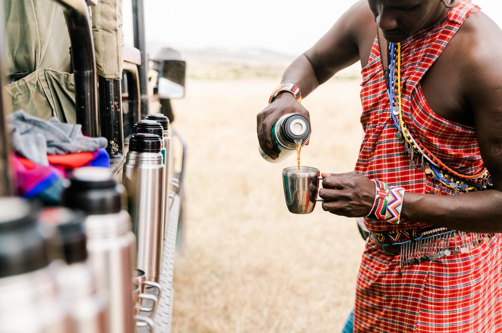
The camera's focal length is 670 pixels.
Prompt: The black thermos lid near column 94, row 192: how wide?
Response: 7.2 cm

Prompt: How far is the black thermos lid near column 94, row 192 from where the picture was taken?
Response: 81.1 cm

